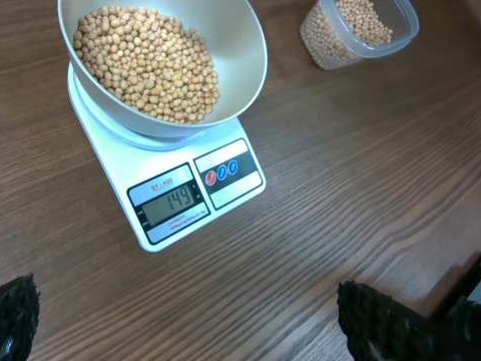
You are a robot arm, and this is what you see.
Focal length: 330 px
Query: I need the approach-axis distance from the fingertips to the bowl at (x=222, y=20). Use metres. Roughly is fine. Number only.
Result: 0.27
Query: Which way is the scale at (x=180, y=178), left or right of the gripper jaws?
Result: left
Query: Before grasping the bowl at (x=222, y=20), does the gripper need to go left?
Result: no
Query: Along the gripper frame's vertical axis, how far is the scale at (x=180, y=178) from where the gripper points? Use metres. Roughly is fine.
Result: down 0.06
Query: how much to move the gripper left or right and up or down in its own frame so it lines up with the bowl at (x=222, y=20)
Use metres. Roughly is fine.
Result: right 0.03, up 0.07
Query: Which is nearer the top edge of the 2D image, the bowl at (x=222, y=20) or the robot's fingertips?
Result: the bowl at (x=222, y=20)
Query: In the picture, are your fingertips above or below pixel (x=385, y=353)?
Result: above
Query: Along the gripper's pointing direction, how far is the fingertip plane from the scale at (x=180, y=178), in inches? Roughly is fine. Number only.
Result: 8
